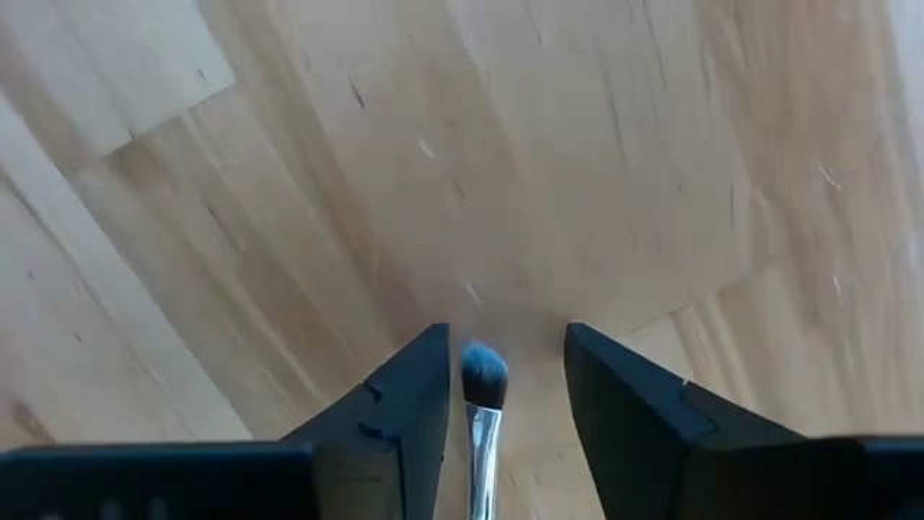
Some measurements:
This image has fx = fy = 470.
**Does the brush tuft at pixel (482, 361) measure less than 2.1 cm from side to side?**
Yes

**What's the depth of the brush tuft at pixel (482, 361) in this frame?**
11 cm

